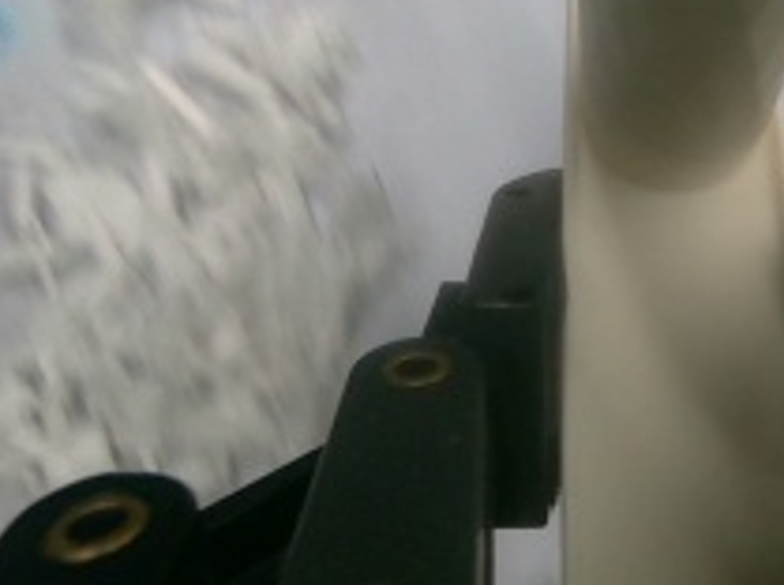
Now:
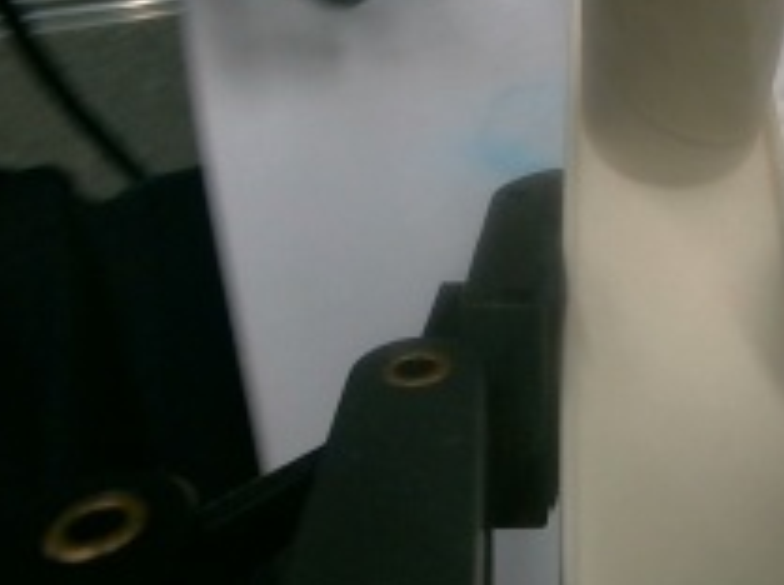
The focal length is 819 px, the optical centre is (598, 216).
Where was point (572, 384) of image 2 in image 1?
moved
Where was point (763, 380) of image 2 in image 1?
moved
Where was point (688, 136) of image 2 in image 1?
moved
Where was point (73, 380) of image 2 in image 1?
out of view
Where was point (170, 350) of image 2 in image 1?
out of view
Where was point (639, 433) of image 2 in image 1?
moved
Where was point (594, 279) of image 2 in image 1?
moved
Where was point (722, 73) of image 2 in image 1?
moved
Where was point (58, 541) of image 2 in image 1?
on the gripper
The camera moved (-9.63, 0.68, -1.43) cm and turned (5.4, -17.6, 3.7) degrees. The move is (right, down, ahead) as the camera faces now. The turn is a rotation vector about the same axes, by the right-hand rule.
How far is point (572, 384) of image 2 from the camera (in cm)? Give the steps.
Match in image 1: it moved, so can't triangulate
Depth ≈ 8.3 cm
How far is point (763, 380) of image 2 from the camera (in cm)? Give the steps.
Match in image 1: it moved, so can't triangulate
Depth ≈ 8.3 cm
